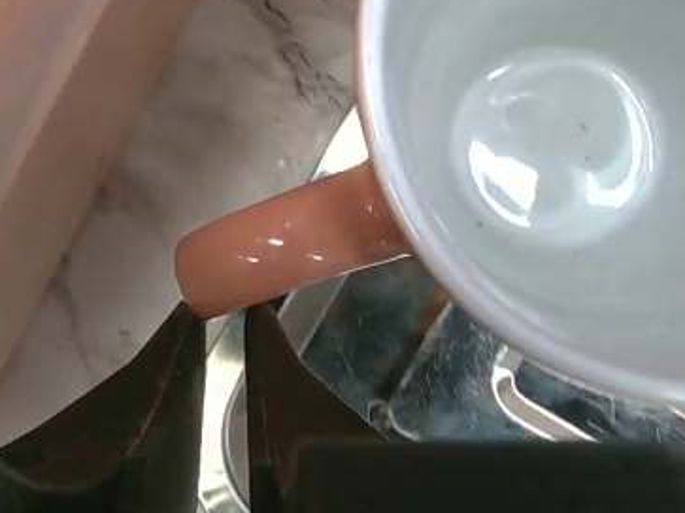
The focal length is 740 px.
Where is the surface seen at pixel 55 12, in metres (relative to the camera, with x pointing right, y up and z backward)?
(-0.033, 0.028, -0.080)

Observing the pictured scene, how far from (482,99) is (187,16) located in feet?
0.25

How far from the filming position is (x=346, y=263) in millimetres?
115

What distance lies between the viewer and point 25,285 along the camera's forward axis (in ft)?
0.54

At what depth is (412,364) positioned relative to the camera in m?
0.19

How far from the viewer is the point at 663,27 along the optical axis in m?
0.15

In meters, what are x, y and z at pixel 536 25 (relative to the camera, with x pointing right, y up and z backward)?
(0.041, 0.049, -0.159)

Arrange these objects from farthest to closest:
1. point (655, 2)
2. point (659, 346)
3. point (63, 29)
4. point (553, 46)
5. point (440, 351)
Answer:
point (440, 351), point (553, 46), point (655, 2), point (659, 346), point (63, 29)

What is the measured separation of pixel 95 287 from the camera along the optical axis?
192 millimetres

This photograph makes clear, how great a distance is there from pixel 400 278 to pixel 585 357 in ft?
0.35

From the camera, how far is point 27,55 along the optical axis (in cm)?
8.0

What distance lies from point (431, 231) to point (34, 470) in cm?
4.9

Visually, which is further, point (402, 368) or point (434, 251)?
point (402, 368)

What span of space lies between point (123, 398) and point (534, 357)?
0.05m

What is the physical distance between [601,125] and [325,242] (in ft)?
0.31

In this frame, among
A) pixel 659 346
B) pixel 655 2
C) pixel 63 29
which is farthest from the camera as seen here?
pixel 655 2

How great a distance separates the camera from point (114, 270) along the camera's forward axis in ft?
0.63

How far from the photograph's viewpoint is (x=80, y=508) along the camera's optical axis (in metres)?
0.05

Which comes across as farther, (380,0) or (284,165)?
(284,165)

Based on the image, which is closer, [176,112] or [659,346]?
[659,346]

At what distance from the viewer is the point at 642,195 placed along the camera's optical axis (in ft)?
0.58

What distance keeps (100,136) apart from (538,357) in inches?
4.34

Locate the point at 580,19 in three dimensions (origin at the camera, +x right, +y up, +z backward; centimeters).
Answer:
(4.9, 4.9, -15.7)
